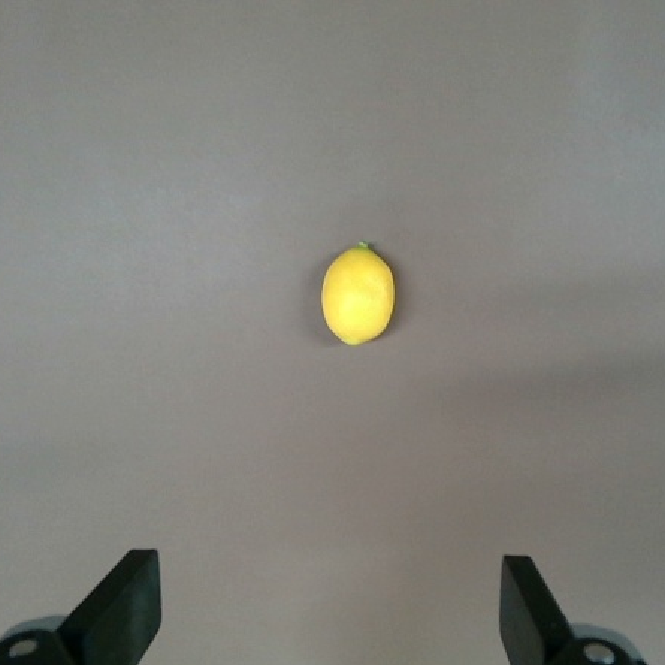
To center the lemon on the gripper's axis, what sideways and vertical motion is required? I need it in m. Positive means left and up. -0.001, +0.102
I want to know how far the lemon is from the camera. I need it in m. 0.485
